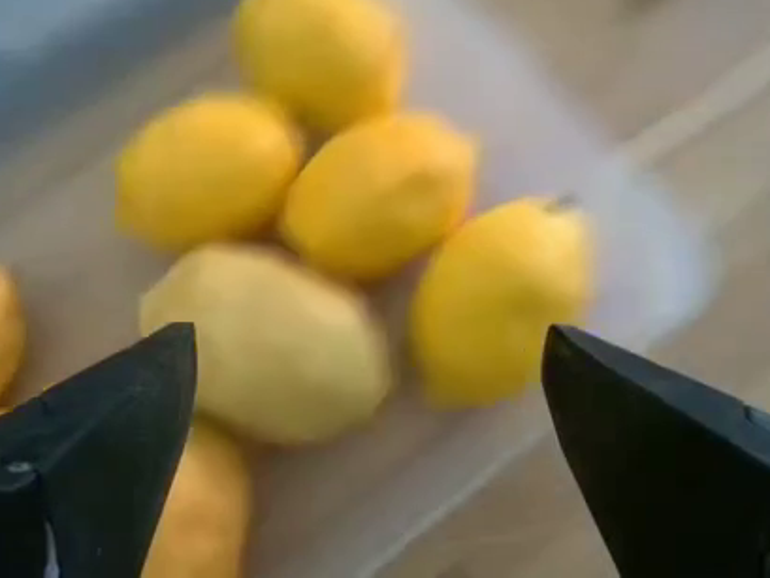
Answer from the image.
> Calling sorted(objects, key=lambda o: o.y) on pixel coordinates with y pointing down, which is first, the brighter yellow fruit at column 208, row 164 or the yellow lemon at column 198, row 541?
the brighter yellow fruit
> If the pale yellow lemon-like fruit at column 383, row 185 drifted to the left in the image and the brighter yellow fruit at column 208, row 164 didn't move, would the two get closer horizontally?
yes
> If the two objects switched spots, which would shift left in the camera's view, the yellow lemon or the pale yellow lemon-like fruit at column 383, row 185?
the pale yellow lemon-like fruit
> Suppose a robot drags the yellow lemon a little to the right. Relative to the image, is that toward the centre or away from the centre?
toward the centre
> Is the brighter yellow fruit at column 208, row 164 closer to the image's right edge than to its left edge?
no
